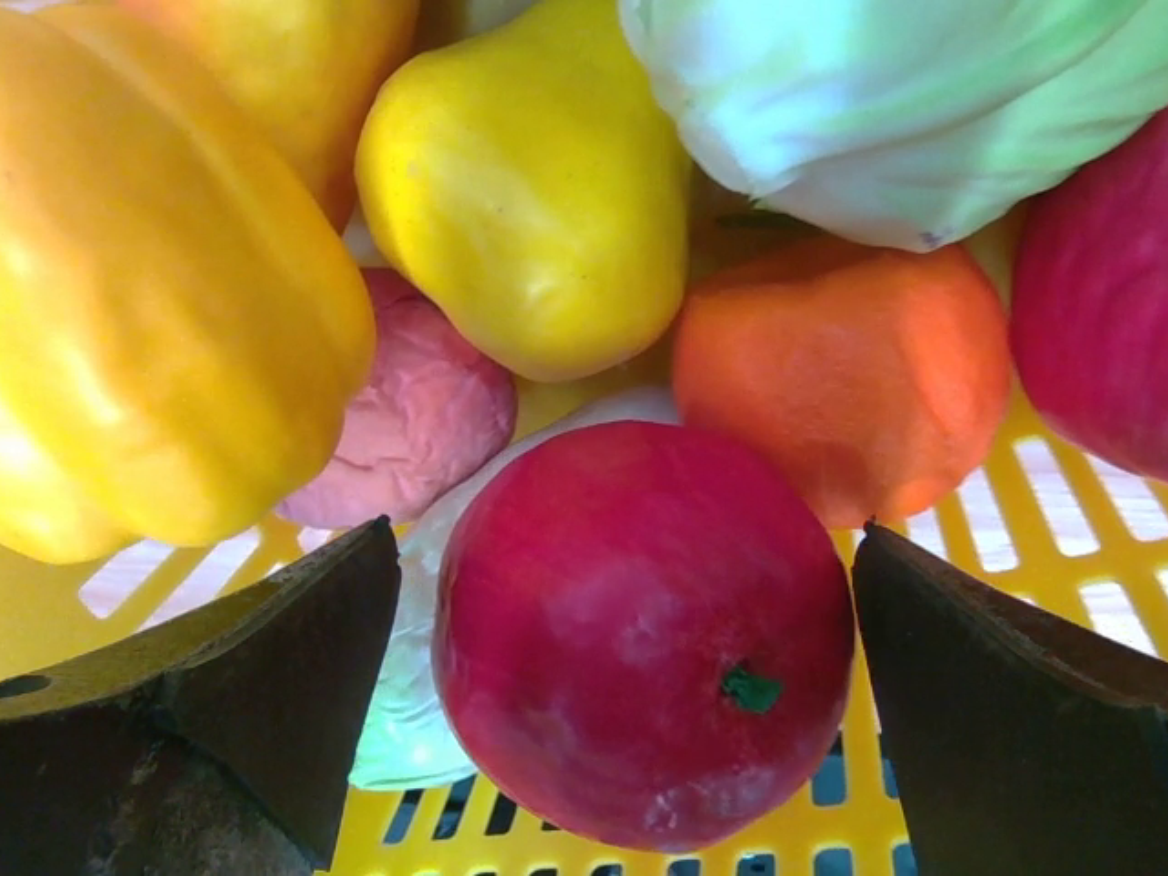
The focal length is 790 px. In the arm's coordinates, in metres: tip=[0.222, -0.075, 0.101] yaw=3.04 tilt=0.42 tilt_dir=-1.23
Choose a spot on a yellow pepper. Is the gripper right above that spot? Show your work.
Yellow pepper: at (83, 294)
Going straight down, the gripper lands at: (625, 537)
Offset right in the image: about -0.071 m
Offset up in the image: about 0.052 m
Image right, in the arm's axes = (cos(yaw), sin(yaw)) = (cos(3.04), sin(3.04)) = (-0.995, 0.101)
Image up, in the arm's axes = (-sin(yaw), cos(yaw)) = (-0.101, -0.995)
Move = offset right * image right + offset up * image up = -0.071 * (-0.995, 0.101) + 0.052 * (-0.101, -0.995) = (0.065, -0.059) m
New position = tip + move = (0.222, -0.075) + (0.065, -0.059) = (0.287, -0.134) m
Distance to move = sqrt(0.065^2 + (-0.059)^2) = 0.088 m
Lined up (within 0.02 m)? 0.088 >= 0.02, so no
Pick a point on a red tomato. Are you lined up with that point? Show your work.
Red tomato: at (643, 630)
Going straight down, the gripper lands at: (625, 537)
Offset right in the image: about 0.009 m
Offset up in the image: about 0.008 m (as if seen from straight overhead; perspective puts the point's pixel below the landing spot)
Image right, in the arm's axes = (cos(yaw), sin(yaw)) = (cos(3.04), sin(3.04)) = (-0.995, 0.101)
Image up, in the arm's axes = (-sin(yaw), cos(yaw)) = (-0.101, -0.995)
Move = offset right * image right + offset up * image up = 0.009 * (-0.995, 0.101) + 0.008 * (-0.101, -0.995) = (-0.010, -0.007) m
New position = tip + move = (0.222, -0.075) + (-0.010, -0.007) = (0.212, -0.082) m
Distance to move = sqrt((-0.010)^2 + (-0.007)^2) = 0.012 m
Lined up (within 0.02 m)? 0.012 < 0.02, so yes
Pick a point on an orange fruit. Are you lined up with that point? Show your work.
Orange fruit: at (840, 375)
Going straight down, the gripper lands at: (625, 537)
Offset right in the image: about 0.036 m
Offset up in the image: about 0.029 m
Image right, in the arm's axes = (cos(yaw), sin(yaw)) = (cos(3.04), sin(3.04)) = (-0.995, 0.101)
Image up, in the arm's axes = (-sin(yaw), cos(yaw)) = (-0.101, -0.995)
Move = offset right * image right + offset up * image up = 0.036 * (-0.995, 0.101) + 0.029 * (-0.101, -0.995) = (-0.039, -0.025) m
New position = tip + move = (0.222, -0.075) + (-0.039, -0.025) = (0.183, -0.100) m
Distance to move = sqrt((-0.039)^2 + (-0.025)^2) = 0.046 m
Lined up (within 0.02 m)? 0.046 >= 0.02, so no
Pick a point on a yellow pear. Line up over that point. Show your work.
Yellow pear: at (530, 183)
Going straight down, the gripper lands at: (625, 537)
Offset right in the image: about -0.023 m
Offset up in the image: about 0.059 m
Image right, in the arm's axes = (cos(yaw), sin(yaw)) = (cos(3.04), sin(3.04)) = (-0.995, 0.101)
Image up, in the arm's axes = (-sin(yaw), cos(yaw)) = (-0.101, -0.995)
Move = offset right * image right + offset up * image up = -0.023 * (-0.995, 0.101) + 0.059 * (-0.101, -0.995) = (0.017, -0.061) m
New position = tip + move = (0.222, -0.075) + (0.017, -0.061) = (0.239, -0.136) m
Distance to move = sqrt(0.017^2 + (-0.061)^2) = 0.063 m
Lined up already (within 0.02 m)? 0.063 >= 0.02, so no
